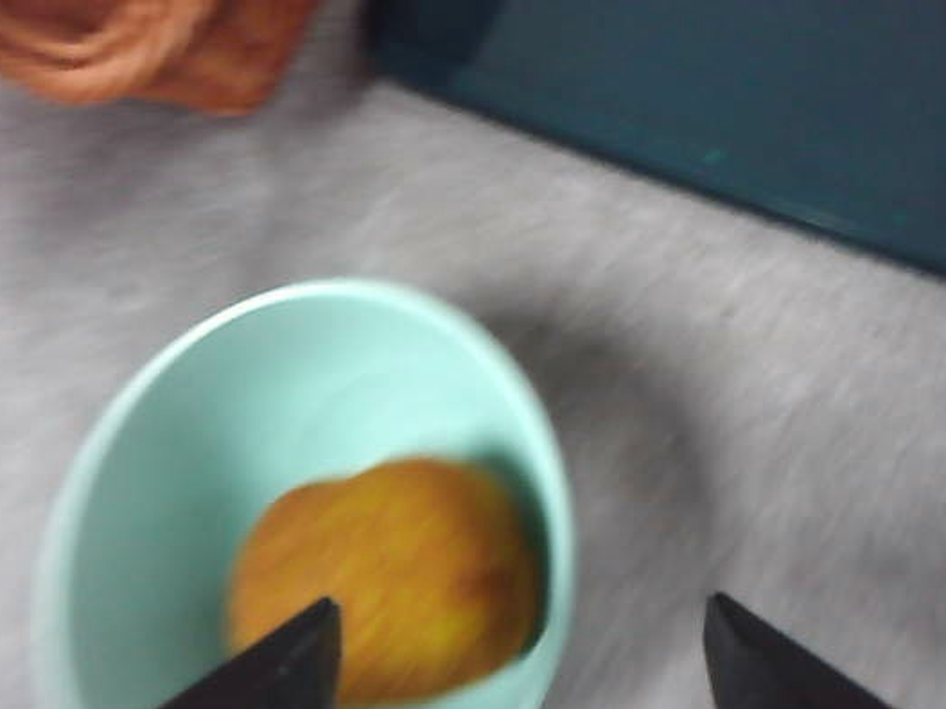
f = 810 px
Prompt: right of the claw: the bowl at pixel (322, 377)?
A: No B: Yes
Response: A

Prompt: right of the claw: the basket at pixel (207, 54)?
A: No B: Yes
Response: A

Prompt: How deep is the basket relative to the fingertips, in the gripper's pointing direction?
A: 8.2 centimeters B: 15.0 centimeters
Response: B

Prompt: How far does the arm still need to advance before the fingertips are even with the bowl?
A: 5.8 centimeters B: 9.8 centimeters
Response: B

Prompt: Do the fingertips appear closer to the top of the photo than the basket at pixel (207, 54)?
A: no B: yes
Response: A

